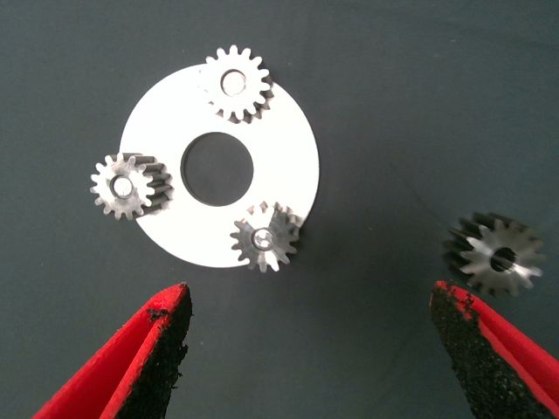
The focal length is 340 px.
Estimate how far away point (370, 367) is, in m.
0.248
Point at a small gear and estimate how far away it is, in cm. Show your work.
Location: (133, 185)
Endpoints: (129, 219), (132, 153)
Size in the image = √((132 - 129)² + (219 - 153)²) = 66 px
True size ≈ 4.0 cm
Depth = focal length · true size / size in the image = 340 · 4.0 / 66 = 20.6 cm
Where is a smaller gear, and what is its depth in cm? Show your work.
Location: (236, 85)
Endpoints: (207, 97), (266, 70)
Size in the image = √((266 - 207)² + (97 - 70)²) = 65 px
True size ≈ 3.9 cm
Depth = focal length · true size / size in the image = 340 · 3.9 / 65 = 20.4 cm
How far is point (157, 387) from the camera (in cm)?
7.3
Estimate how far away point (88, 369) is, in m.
0.064
